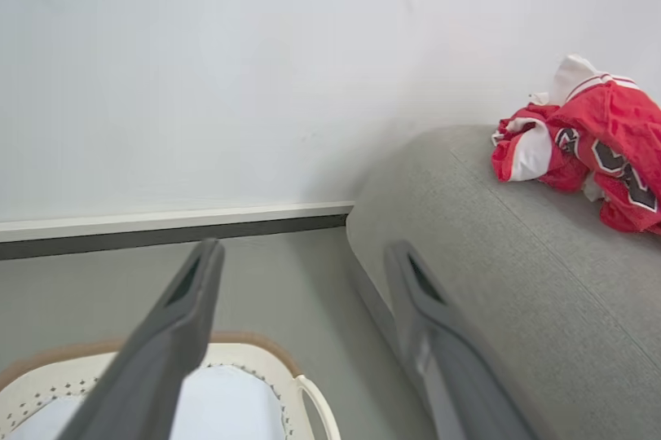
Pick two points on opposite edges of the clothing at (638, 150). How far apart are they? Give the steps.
Actual span ≈ 13.2 cm
Edges: (608, 224), (657, 107)
Apparent span = √((657 − 608)² + (224 − 107)²) = 127 px
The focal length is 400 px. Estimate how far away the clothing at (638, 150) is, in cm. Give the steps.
Depth = focal length × actual span / apparent span = 400 × 13.2 / 127 = 41.6 cm
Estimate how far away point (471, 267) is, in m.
0.466
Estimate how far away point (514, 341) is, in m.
0.422
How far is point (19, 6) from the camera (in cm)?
36.1
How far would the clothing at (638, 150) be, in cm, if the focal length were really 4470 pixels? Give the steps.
Depth = focal length × actual span / apparent span = 4470 × 13.2 / 127 = 464.6 cm
